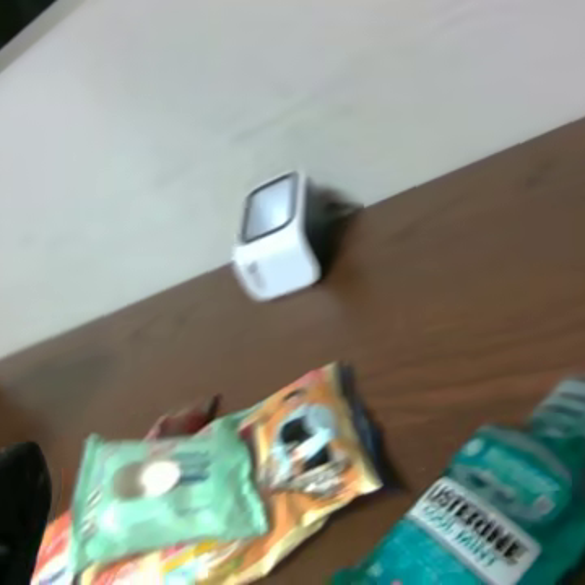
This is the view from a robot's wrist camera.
> Does moving the green wipes pack at 169,485 a short way to the right in the image take it farther from the white barcode scanner at 277,239?
No
> Taking image rows numbered from the bottom, is the row of the white barcode scanner at 277,239 minus the row of the yellow packet at 311,431 positive or negative?
Positive
> Judged from the camera's view, is the sentence 'the green wipes pack at 169,485 is not on the gripper's right' true or false?
True
> Which one, the teal mouthwash bottle at 493,504 or the white barcode scanner at 277,239, is not the rightmost of the two?
The white barcode scanner
> After a 180-degree roll of the camera about its lens axis, is the yellow packet at 311,431 pictured to the right or left of the teal mouthwash bottle at 493,504?
Right
> In a camera coordinate system whose z axis points into the scene, would the yellow packet at 311,431 sit at a higher z than the white barcode scanner at 277,239?
No
